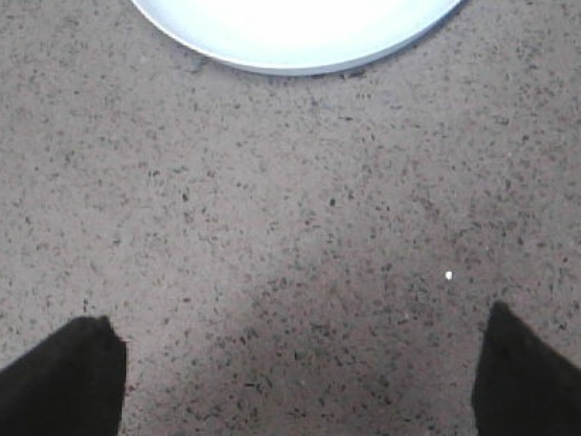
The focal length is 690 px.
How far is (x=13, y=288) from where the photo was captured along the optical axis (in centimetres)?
28.7

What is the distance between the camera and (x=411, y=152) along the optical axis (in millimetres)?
286

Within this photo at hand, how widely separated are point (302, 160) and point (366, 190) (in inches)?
1.18

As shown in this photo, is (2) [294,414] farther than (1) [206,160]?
No

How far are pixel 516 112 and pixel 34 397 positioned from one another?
0.245 meters

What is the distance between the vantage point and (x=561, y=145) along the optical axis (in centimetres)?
27.9

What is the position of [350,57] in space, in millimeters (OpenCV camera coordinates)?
(25, -67, 289)

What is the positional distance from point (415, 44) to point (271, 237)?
0.352ft

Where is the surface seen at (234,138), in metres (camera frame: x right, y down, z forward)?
(-0.024, -0.034, 0.298)

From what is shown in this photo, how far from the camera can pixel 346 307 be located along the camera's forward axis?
0.875 ft

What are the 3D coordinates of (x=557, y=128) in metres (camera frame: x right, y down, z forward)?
(0.109, -0.037, 0.282)

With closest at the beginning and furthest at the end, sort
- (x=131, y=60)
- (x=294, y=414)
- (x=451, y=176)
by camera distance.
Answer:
(x=294, y=414), (x=451, y=176), (x=131, y=60)

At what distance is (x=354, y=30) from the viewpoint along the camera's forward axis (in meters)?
0.304

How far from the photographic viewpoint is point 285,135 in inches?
11.64

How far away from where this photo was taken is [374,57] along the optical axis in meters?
0.291

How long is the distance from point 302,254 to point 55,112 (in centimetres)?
13.2

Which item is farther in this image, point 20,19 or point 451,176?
point 20,19

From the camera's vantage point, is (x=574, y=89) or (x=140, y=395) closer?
(x=140, y=395)

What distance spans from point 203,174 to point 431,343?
0.116 m

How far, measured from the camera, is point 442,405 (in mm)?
250

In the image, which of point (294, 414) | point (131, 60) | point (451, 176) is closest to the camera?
point (294, 414)

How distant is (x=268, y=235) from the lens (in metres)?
0.281

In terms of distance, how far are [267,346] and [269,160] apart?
7.8 centimetres
